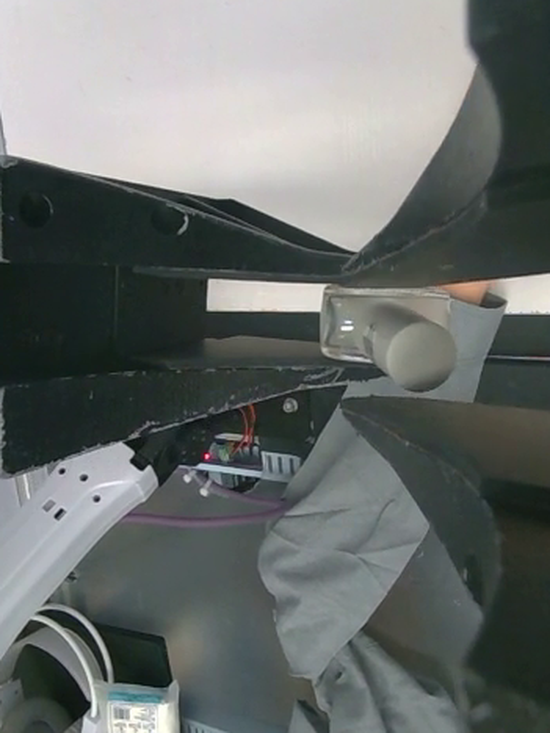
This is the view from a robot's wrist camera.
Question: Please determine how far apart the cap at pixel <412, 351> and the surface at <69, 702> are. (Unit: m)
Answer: 0.83

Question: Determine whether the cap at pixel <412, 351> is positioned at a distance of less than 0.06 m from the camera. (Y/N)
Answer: N

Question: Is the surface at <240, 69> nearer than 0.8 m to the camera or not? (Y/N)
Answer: Y

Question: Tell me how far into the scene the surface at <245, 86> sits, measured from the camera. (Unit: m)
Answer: 0.51

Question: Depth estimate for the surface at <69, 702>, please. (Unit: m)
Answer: 0.78

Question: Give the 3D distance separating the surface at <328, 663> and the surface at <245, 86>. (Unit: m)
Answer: 0.52

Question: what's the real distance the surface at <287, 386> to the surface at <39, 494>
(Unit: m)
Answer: 0.33

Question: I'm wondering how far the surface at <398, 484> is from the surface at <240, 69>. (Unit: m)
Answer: 0.37

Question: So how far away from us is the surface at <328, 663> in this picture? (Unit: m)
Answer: 0.58

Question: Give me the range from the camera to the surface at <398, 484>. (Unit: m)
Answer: 0.51

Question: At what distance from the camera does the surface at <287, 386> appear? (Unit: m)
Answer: 0.17

